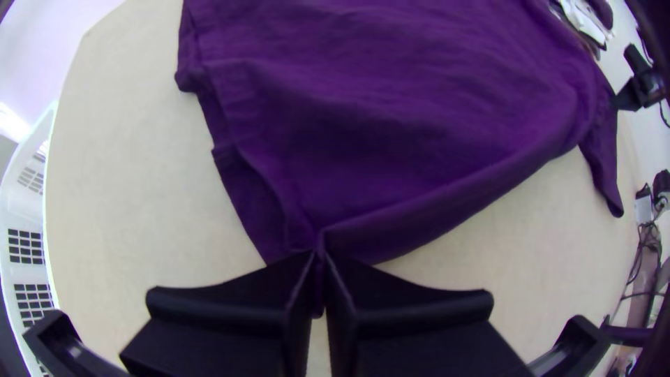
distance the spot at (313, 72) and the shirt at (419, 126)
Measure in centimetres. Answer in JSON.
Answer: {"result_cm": 7.3}
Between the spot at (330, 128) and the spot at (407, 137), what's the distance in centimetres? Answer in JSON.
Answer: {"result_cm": 4.3}
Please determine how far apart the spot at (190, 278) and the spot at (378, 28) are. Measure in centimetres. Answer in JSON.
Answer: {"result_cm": 21.0}
